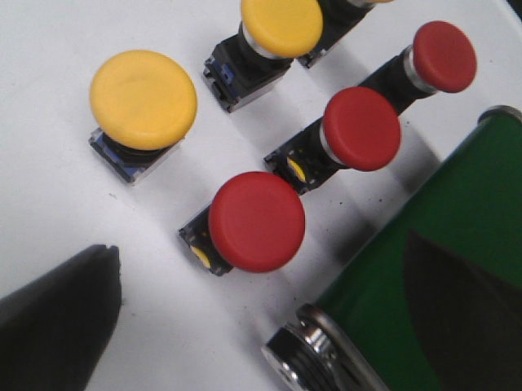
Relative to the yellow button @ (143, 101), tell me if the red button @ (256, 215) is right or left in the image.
Right.
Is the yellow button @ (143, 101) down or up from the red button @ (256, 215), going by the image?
Up.
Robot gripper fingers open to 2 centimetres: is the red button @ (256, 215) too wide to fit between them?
Yep.
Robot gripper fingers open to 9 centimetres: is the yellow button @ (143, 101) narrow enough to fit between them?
Yep.
